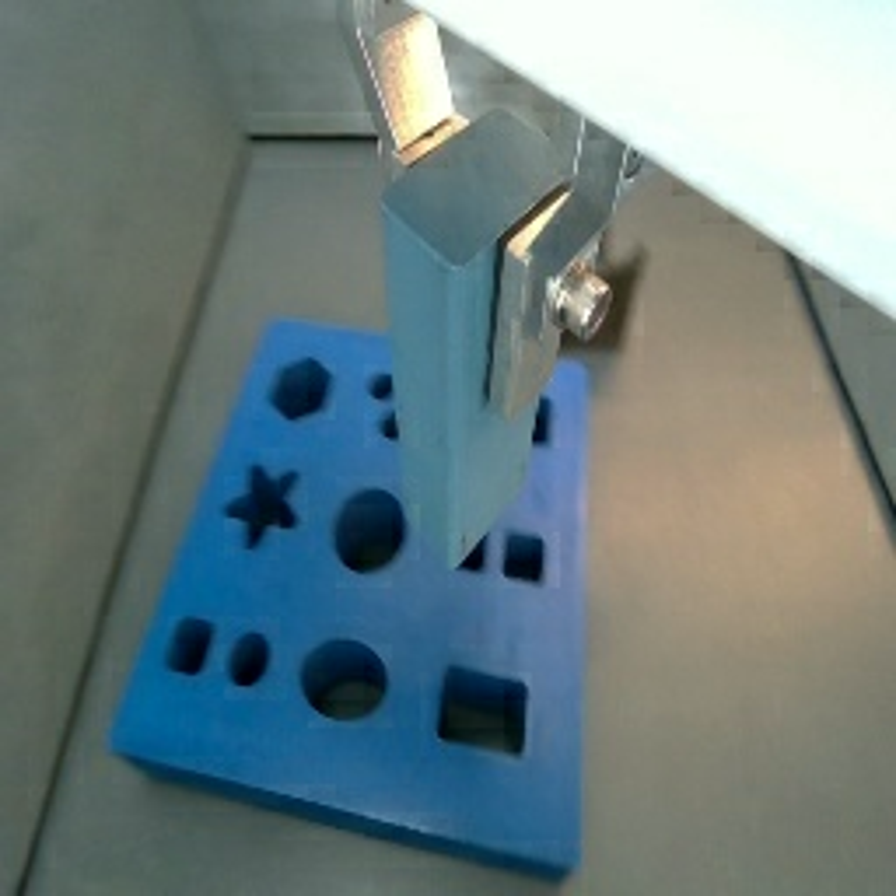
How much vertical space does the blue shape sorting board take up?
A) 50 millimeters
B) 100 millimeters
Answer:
A)
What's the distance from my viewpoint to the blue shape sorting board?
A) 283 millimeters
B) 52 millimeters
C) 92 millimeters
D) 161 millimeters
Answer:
A)
